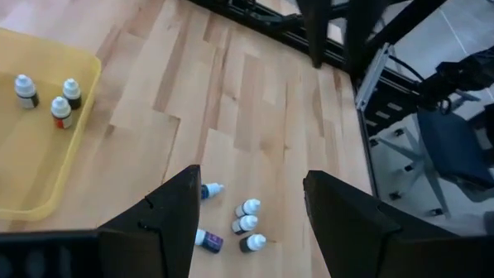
### distance from fingertips to the yellow tray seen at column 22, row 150? A rough figure will do.
About 0.30 m

